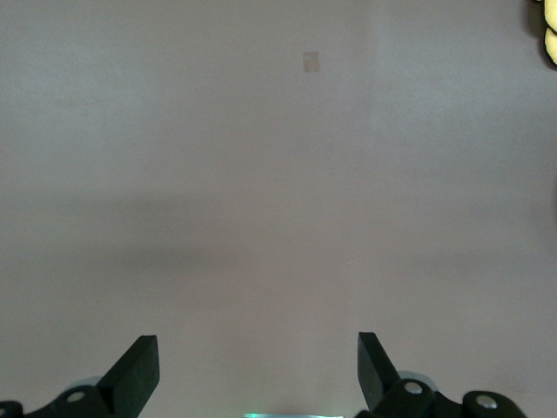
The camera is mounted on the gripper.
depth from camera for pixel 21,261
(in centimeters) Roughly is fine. ~57 cm
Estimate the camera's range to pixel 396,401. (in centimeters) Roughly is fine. ~10 cm
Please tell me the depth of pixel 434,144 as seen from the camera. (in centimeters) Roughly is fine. ~54 cm
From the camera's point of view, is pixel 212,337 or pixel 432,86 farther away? pixel 212,337
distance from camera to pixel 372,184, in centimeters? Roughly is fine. ~55 cm
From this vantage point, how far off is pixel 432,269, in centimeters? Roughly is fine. ~58 cm
